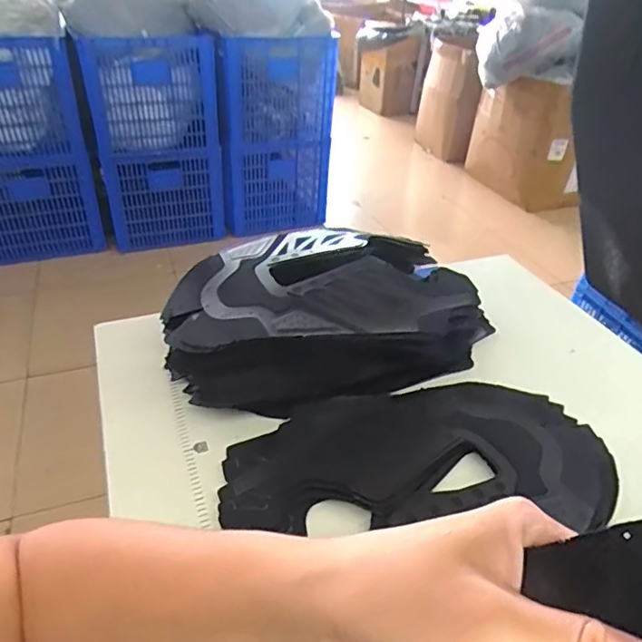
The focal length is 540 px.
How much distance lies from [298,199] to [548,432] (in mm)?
2244

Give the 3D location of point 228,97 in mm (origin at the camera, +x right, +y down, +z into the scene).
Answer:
(-417, -1002, 2406)

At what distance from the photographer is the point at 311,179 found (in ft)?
8.62

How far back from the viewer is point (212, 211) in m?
2.40

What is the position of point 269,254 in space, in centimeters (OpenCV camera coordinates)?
(-5.2, -6.8, 54.9)

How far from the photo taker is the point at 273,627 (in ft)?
0.68

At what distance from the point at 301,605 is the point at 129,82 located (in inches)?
93.08

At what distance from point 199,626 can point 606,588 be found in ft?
0.52

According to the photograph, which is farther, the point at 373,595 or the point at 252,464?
the point at 252,464

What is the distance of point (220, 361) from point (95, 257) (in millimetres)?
1944

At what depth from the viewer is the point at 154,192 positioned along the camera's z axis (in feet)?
7.43

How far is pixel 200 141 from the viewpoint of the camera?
236.0cm

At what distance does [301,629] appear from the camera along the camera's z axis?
0.647 feet

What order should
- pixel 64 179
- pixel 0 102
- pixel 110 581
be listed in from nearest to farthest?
1. pixel 110 581
2. pixel 0 102
3. pixel 64 179

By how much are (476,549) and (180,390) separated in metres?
0.37

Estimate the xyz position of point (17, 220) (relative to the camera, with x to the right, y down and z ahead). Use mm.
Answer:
(-1129, -373, 1997)

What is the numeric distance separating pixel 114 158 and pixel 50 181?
0.932ft

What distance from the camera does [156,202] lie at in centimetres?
228.8

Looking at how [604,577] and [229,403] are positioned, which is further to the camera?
[229,403]

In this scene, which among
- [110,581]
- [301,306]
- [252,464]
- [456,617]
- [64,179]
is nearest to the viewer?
[456,617]

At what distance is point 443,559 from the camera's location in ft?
0.58

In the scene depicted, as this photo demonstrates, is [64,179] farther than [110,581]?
Yes

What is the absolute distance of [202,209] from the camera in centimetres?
237.2
